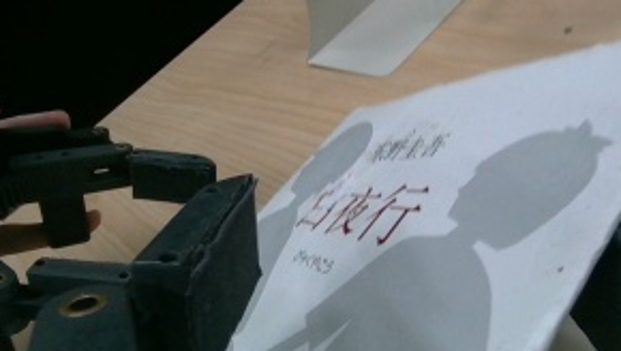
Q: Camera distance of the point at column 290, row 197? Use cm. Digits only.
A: 18.7
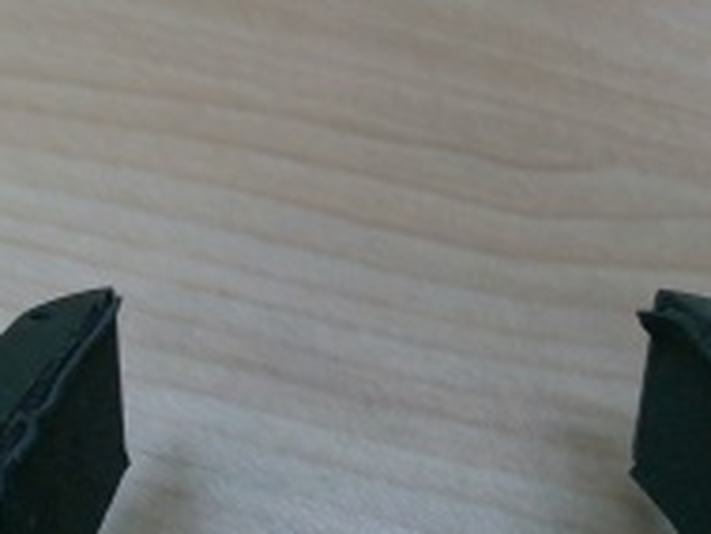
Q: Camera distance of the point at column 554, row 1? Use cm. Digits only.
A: 16.3
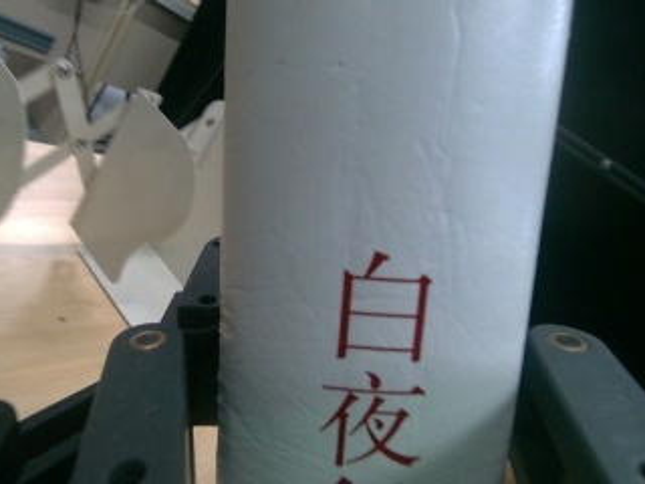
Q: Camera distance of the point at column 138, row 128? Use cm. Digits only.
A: 30.2
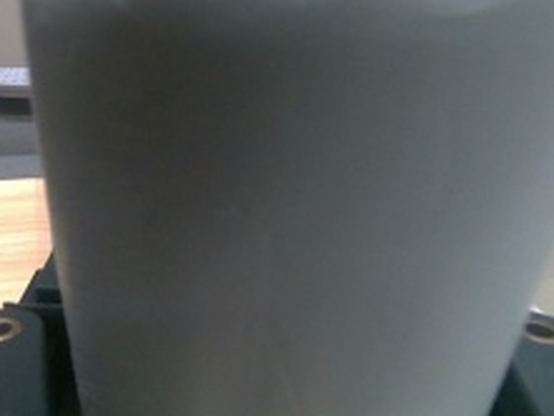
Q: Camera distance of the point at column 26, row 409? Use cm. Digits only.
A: 5.8
